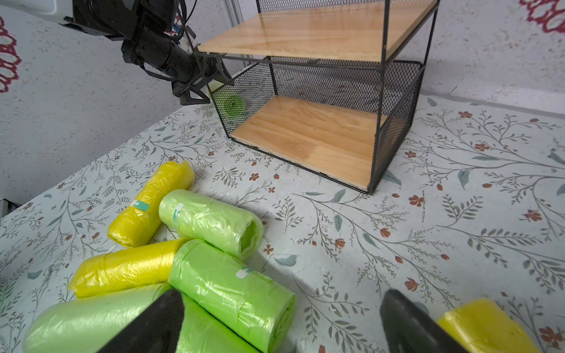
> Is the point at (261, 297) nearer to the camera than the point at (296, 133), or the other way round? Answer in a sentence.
In the comparison between the point at (296, 133) and the point at (261, 297), the closer to the camera is the point at (261, 297).
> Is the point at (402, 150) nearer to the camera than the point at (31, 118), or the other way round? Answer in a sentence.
In the comparison between the point at (31, 118) and the point at (402, 150), the closer to the camera is the point at (402, 150).
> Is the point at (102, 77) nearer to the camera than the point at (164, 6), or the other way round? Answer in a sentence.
In the comparison between the point at (164, 6) and the point at (102, 77), the closer to the camera is the point at (164, 6).
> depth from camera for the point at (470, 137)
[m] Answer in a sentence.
The point at (470, 137) is at a depth of 0.32 m.
